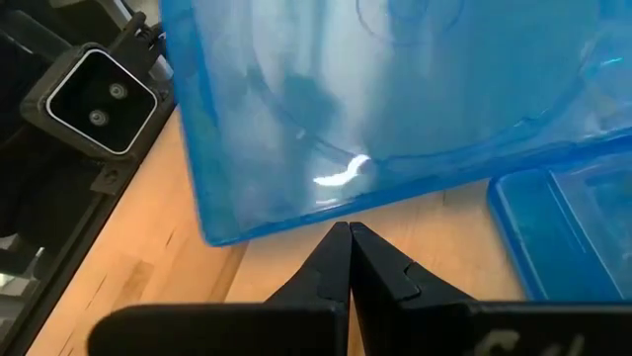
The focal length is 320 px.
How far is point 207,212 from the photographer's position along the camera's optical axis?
14.6 centimetres

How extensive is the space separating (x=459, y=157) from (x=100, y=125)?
0.174m

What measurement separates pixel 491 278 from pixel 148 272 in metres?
0.144

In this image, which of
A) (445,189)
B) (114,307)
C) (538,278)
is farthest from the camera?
(114,307)

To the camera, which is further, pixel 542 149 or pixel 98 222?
pixel 98 222

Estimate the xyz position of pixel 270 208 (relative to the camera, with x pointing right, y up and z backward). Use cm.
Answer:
(-2.1, -1.2, -13.7)

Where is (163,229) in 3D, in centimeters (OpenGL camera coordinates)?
(-7.8, -2.5, -15.9)

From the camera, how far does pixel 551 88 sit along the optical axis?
117 mm

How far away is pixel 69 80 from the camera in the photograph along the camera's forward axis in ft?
0.499

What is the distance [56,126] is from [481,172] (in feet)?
0.612

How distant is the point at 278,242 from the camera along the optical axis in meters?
0.132

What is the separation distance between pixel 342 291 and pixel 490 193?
6.9cm

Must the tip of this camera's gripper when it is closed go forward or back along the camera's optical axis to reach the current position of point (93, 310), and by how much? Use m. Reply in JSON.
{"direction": "forward", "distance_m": 0.042}

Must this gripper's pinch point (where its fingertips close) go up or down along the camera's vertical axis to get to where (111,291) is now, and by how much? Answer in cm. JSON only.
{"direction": "down", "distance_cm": 3.6}

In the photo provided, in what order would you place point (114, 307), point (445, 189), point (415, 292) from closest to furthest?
point (415, 292) → point (445, 189) → point (114, 307)

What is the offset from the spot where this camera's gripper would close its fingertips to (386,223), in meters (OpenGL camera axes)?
(0.014, 0.002, -0.007)

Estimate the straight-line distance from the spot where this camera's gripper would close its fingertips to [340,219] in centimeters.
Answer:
1.8

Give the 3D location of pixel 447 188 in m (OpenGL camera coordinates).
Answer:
(0.045, -0.003, -0.112)

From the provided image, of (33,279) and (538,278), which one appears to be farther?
(33,279)

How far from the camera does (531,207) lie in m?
0.095

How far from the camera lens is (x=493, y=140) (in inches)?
4.49

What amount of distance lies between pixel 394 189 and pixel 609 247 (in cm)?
6.2

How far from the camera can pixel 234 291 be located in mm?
129

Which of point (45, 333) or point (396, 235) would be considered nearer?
point (396, 235)

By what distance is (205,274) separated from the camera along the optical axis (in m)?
0.138

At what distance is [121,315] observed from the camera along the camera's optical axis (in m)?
0.035

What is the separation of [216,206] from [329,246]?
79 mm
